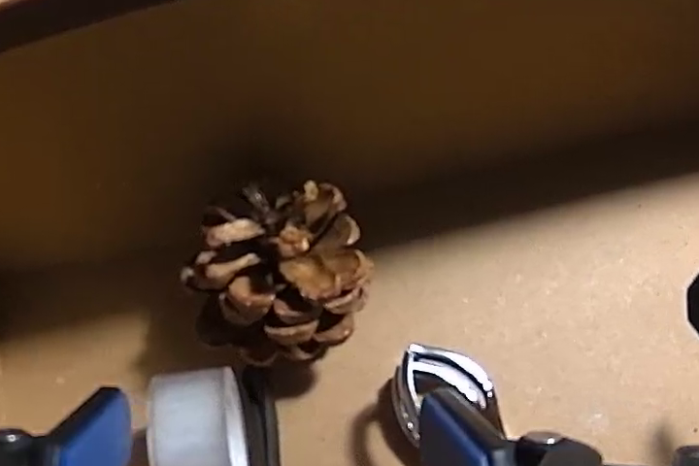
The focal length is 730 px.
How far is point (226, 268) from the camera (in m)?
0.188
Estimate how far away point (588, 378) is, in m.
0.202
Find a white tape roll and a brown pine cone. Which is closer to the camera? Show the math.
White tape roll: at (195, 438), depth ≈ 16.4 cm
Brown pine cone: at (282, 276), depth ≈ 18.9 cm
Compare the depths: 16.4 < 18.9
Answer: white tape roll
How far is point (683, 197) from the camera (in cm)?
23.1
